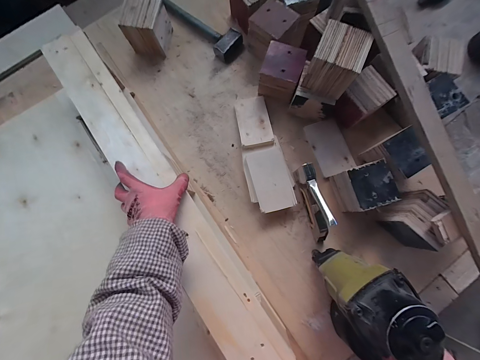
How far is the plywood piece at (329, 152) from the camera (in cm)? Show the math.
Edge pixels: (317, 122), (341, 173)
Physical size ≈ 14.1 cm
Size in pixels = sqrt((341 - 317)^2 + (173 - 122)^2) = 56 px
Focal length ≈ 210 px
Distance = focal length * physical size / size in pixels = 210 * 14.1 / 56 = 52.9 cm
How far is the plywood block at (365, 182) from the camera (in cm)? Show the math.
Edge pixels: (336, 198), (393, 178)
Physical size ≈ 13.8 cm
Size in pixels = sqrt((393 - 336)^2 + (198 - 178)^2) = 60 px
Distance = focal length * physical size / size in pixels = 210 * 13.8 / 60 = 48.3 cm
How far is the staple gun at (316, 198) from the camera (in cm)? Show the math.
Edge pixels: (300, 166), (325, 240)
Physical size ≈ 17.2 cm
Size in pixels = sqrt((325 - 300)^2 + (240 - 166)^2) = 78 px
Distance = focal length * physical size / size in pixels = 210 * 17.2 / 78 = 46.3 cm
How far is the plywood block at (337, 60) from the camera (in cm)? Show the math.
Edge pixels: (352, 26), (322, 97)
Physical size ≈ 16.0 cm
Size in pixels = sqrt((352 - 322)^2 + (97 - 26)^2) = 77 px
Distance = focal length * physical size / size in pixels = 210 * 16.0 / 77 = 43.6 cm
